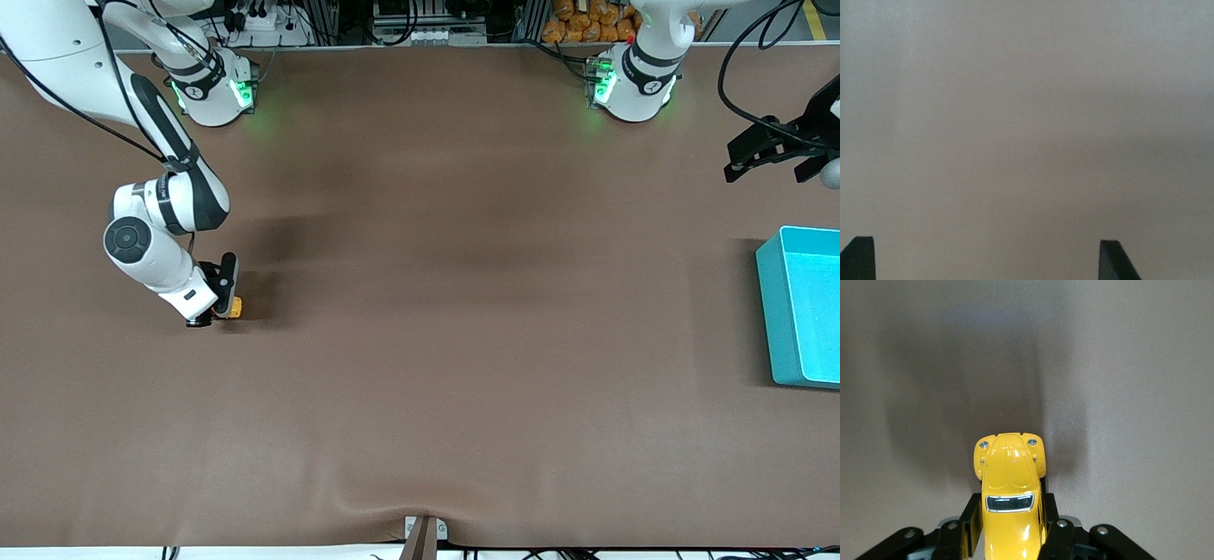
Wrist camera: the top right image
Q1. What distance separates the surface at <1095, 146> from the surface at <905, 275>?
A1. The distance is about 41.2 centimeters.

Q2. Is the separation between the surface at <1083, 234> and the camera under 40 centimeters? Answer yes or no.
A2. No

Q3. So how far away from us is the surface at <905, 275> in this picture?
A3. Roughly 69.4 centimeters from the viewpoint.

